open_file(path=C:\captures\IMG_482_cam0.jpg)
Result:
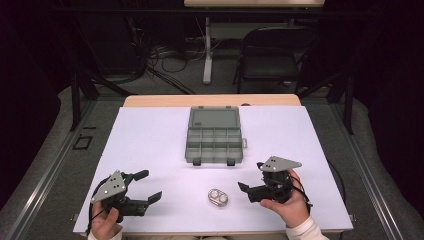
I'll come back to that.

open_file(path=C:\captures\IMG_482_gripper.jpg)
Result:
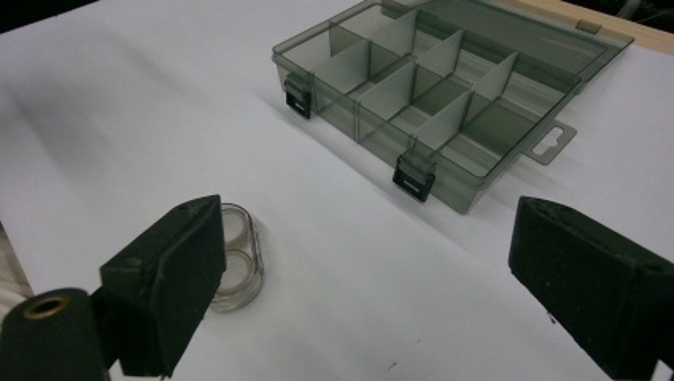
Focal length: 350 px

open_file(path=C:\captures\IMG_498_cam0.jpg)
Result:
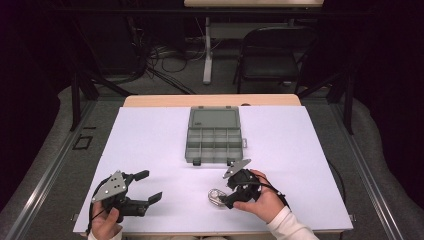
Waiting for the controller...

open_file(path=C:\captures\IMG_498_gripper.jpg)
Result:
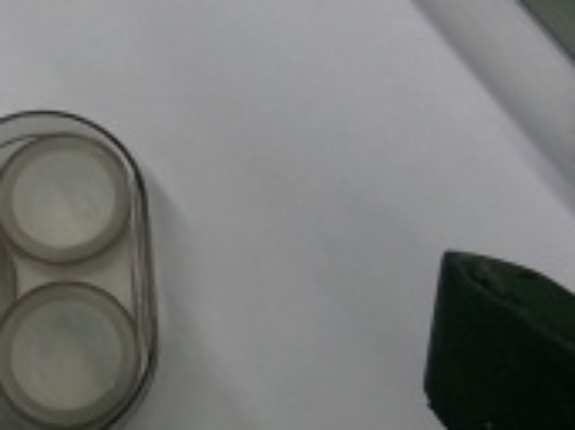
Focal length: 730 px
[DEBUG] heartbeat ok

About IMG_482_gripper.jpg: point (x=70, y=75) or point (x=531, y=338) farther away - point (x=70, y=75)
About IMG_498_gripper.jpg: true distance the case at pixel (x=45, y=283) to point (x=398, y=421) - 74 millimeters
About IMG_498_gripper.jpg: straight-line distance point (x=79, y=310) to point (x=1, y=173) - 31 millimeters
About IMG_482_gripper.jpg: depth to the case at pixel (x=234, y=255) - 197 millimeters
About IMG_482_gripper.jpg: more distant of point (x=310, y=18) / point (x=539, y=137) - point (x=310, y=18)
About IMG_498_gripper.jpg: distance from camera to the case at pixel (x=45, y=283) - 128 millimeters
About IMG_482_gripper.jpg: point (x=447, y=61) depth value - 296 millimeters
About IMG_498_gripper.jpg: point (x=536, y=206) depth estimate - 171 millimeters
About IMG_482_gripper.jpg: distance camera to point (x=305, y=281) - 203 millimeters
